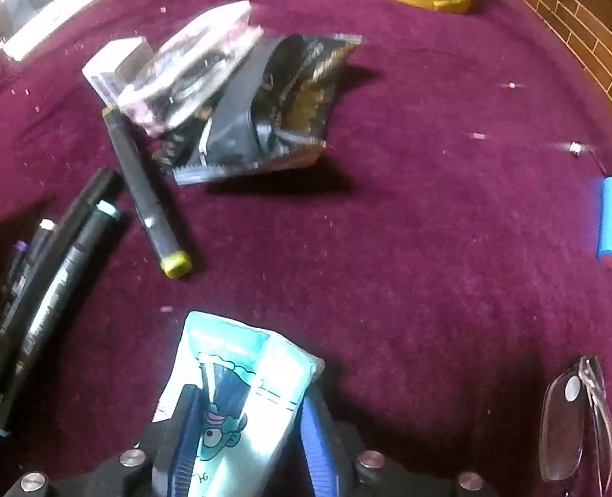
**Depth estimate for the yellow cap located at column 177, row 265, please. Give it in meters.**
The yellow cap located at column 177, row 265 sits about 0.147 meters away.

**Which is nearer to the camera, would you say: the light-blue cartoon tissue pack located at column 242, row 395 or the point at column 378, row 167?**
I'd say the light-blue cartoon tissue pack located at column 242, row 395.

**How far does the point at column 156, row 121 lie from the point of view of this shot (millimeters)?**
Approximately 169 millimeters.

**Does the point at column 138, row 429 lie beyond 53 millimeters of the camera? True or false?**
True

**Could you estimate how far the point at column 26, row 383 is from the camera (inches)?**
Maybe 4.9 inches.

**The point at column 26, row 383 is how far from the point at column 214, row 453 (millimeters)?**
I'd say 125 millimeters.

